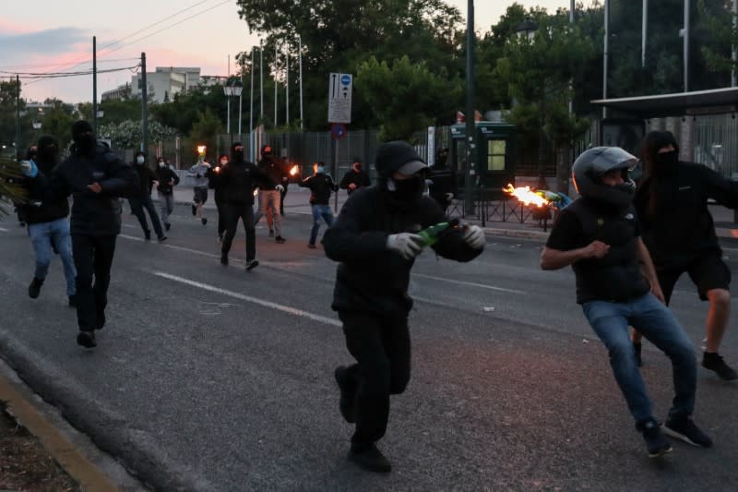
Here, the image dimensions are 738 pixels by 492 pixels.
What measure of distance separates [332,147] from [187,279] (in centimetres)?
3238

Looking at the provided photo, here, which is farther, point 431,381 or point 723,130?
point 723,130

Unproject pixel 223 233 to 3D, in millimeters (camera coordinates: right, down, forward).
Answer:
(-2878, -256, 20719)

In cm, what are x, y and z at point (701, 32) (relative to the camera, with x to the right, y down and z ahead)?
(939, -602, 2953)

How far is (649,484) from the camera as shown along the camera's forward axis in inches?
198

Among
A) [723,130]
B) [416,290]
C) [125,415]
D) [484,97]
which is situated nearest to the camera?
[125,415]

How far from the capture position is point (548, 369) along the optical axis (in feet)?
25.4

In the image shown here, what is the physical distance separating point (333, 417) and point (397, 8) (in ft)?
210

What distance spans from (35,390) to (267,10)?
215 feet

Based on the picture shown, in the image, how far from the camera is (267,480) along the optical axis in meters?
5.19

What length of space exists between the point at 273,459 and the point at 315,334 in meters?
3.87

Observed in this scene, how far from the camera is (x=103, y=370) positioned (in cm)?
789

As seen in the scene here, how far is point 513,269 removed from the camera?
15.9 metres

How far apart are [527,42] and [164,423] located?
22052 mm

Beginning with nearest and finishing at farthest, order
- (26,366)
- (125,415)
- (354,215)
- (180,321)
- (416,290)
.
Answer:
1. (354,215)
2. (125,415)
3. (26,366)
4. (180,321)
5. (416,290)

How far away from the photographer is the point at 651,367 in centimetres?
773

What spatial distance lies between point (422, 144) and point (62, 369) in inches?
1232

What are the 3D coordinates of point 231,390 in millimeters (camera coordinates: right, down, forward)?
(-945, 992, 7164)

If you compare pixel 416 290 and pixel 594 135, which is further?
pixel 594 135

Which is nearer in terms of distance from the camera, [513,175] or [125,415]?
[125,415]

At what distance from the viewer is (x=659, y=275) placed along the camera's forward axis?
7203 mm

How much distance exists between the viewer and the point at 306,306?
445 inches

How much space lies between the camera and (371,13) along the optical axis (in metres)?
68.5
